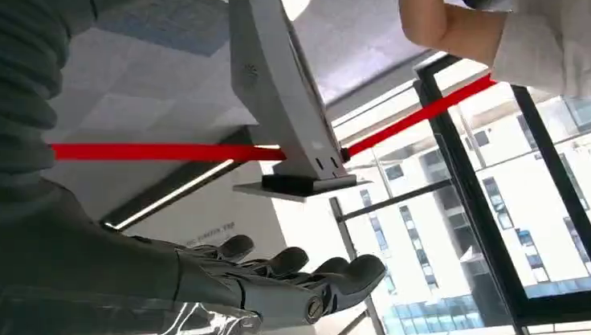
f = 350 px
Prompt: Please tell me the depth of pixel (495,191) as seen from the camera. I need it in meters. Roughly is fine.
Response: Around 3.1 meters.

Prompt: Determine the distance from the grey sensor stand at (286,104) to pixel (442,78). I need it in meters. Roughly is fine.
Response: Around 2.7 meters.

Prompt: What's the depth to the grey sensor stand at (286,104) (meters)? Roughly is fine.
Response: Around 1.3 meters.

Prompt: How far away from the viewer does pixel (529,232) sit (meters)? Roughly is fine.
Response: Around 3.0 meters.

